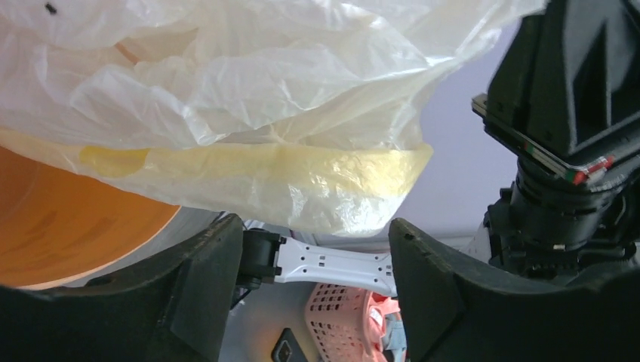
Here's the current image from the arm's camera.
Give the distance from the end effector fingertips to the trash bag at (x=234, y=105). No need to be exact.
about 6 cm
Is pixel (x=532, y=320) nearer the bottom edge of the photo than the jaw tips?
yes
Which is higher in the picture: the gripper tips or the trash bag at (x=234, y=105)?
the trash bag at (x=234, y=105)
